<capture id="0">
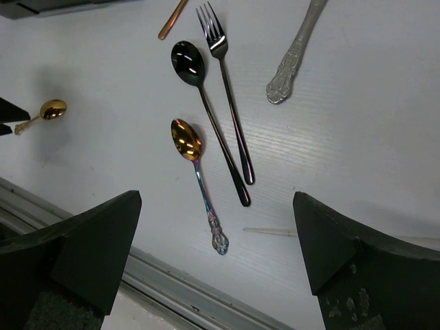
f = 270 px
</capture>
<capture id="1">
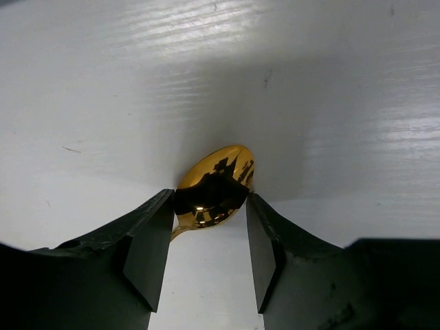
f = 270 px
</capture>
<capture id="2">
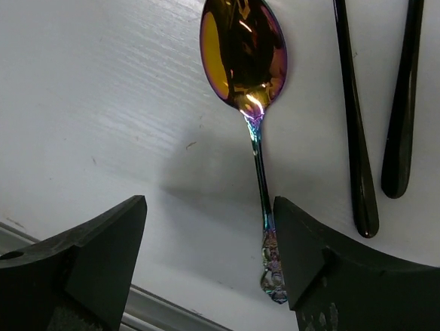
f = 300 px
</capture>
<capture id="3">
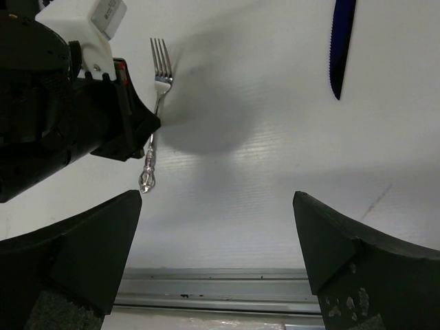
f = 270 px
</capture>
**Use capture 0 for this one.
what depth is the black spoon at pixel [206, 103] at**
31.8 cm

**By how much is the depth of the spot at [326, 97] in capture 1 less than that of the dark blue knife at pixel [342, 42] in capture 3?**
16.4 cm

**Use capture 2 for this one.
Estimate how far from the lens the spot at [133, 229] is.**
12.9 cm

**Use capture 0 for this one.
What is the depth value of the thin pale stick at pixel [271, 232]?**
27.9 cm

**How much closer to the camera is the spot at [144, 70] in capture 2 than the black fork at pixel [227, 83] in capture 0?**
16.7 cm

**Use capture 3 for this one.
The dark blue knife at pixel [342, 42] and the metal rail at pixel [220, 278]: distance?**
31.6 cm

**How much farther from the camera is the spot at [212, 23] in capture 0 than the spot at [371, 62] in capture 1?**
21.2 cm

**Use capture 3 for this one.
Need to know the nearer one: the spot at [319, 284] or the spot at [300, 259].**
The spot at [319, 284]

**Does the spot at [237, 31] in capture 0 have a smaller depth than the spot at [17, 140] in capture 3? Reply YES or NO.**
NO

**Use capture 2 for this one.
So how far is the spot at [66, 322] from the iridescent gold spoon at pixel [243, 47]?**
10.6 cm

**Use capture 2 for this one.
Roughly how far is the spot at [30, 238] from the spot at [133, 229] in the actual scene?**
11.7 cm

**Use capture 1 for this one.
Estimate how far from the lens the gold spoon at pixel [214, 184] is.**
13.4 cm

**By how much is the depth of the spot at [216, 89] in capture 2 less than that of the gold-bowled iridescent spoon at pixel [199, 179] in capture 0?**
19.1 cm

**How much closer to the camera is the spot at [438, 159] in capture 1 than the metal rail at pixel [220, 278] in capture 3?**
23.4 cm

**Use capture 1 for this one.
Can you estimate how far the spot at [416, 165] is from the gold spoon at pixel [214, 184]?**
9.4 cm

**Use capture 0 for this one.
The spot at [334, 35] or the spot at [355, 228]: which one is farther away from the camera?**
The spot at [334, 35]

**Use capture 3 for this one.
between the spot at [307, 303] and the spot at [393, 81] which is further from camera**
The spot at [307, 303]

